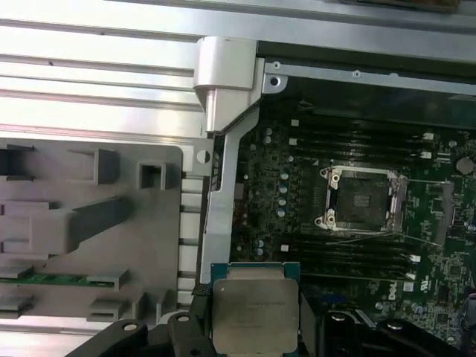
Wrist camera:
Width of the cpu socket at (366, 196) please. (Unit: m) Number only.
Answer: 0.088
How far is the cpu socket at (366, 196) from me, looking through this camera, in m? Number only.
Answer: 0.336
